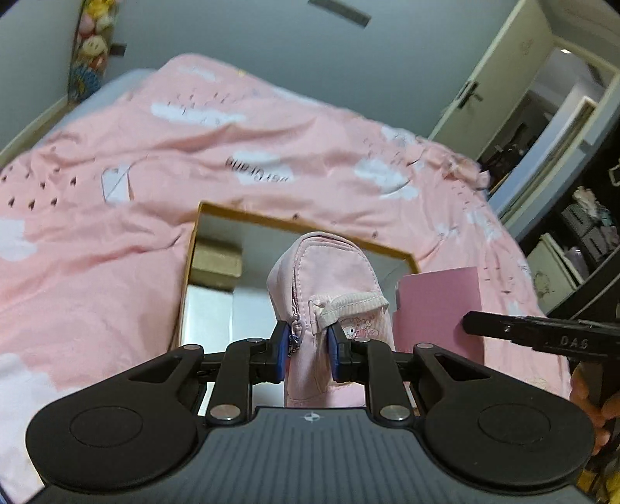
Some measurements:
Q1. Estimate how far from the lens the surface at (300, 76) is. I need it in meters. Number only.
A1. 1.597

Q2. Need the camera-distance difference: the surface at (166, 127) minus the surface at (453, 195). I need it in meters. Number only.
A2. -0.539

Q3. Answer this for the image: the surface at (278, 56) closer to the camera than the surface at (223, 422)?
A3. no

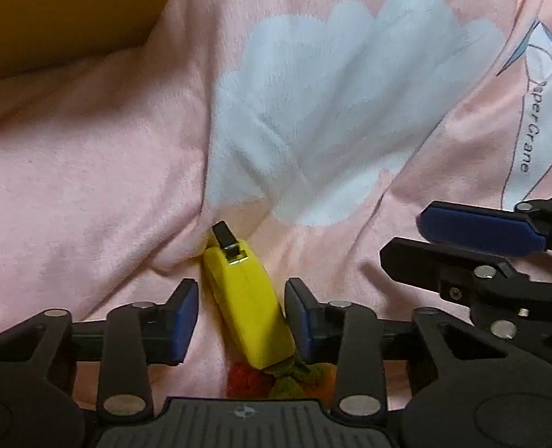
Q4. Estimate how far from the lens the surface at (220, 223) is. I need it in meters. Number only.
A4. 0.152

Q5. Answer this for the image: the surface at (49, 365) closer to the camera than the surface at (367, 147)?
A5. yes

